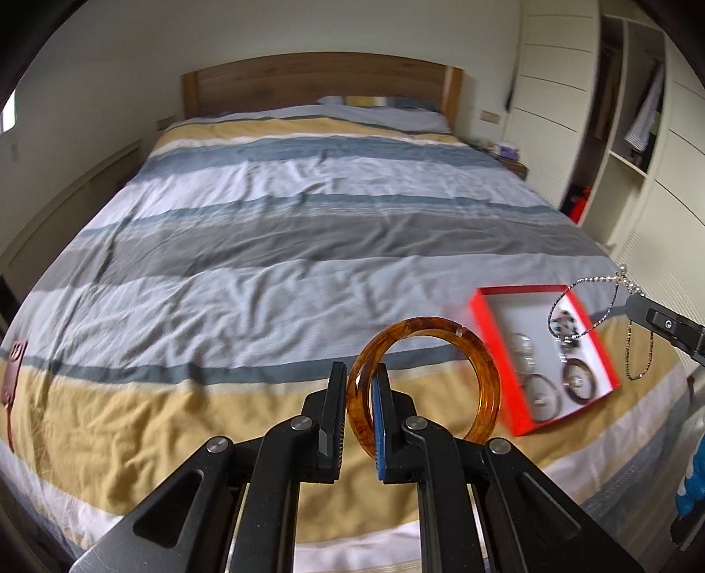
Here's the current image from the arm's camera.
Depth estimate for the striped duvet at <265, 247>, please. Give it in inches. It's roughly 17.5 in from the lens.
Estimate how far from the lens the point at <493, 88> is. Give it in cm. The camera is 137.5 cm from the point at <493, 88>.
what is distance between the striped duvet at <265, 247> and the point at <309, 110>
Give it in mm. roughly 1182 mm
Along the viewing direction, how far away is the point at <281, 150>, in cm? About 89.4 cm from the camera.
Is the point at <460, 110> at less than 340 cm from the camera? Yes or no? yes
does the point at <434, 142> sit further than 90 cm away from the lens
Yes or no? yes
